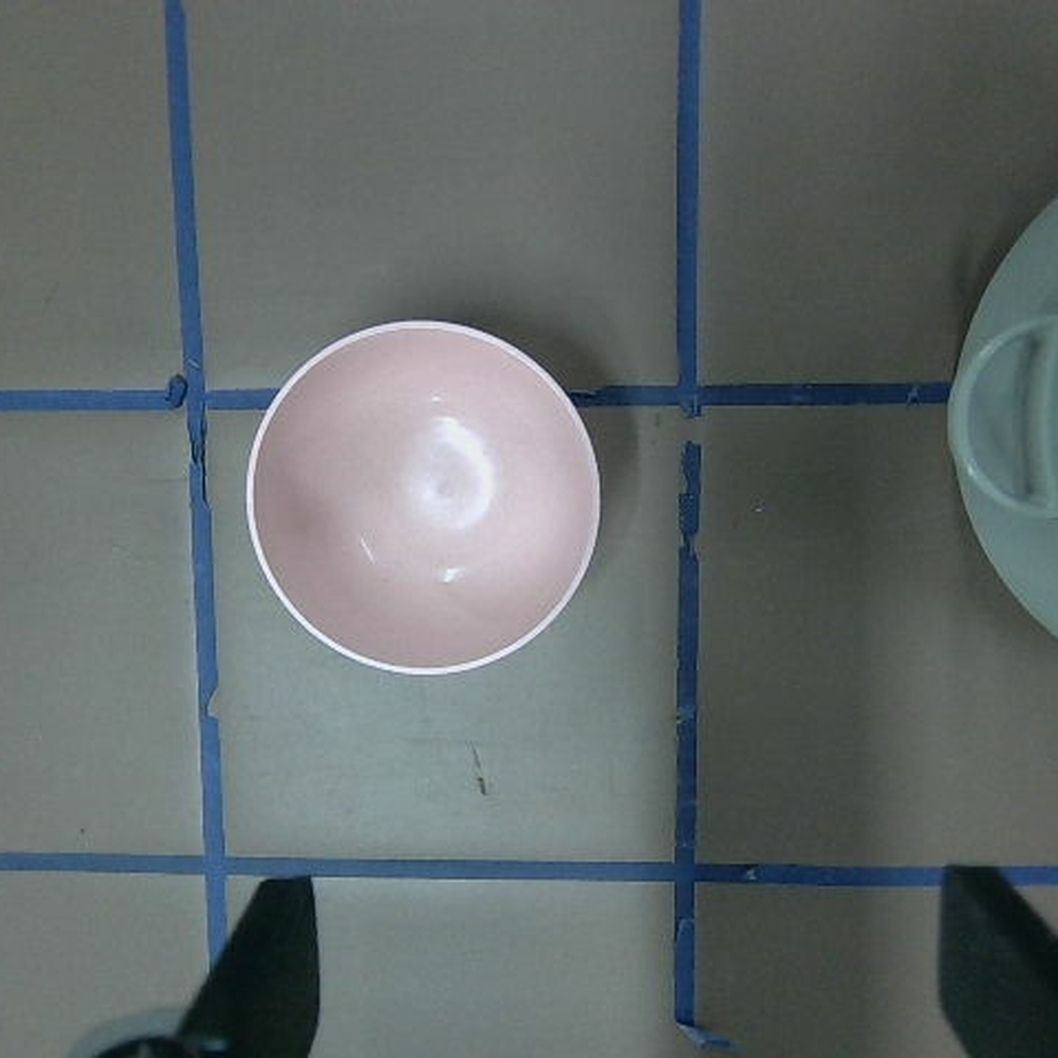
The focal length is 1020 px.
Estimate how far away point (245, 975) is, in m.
0.118
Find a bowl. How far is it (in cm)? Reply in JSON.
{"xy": [426, 474], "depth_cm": 48.9}
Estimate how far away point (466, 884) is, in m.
0.518
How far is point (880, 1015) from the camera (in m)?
0.516
